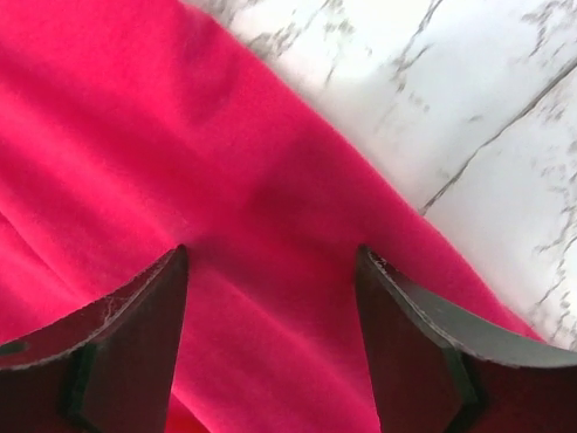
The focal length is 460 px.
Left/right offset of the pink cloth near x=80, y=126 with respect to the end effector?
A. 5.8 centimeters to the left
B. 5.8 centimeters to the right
A.
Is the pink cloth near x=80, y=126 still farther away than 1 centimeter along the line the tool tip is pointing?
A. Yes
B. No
A.
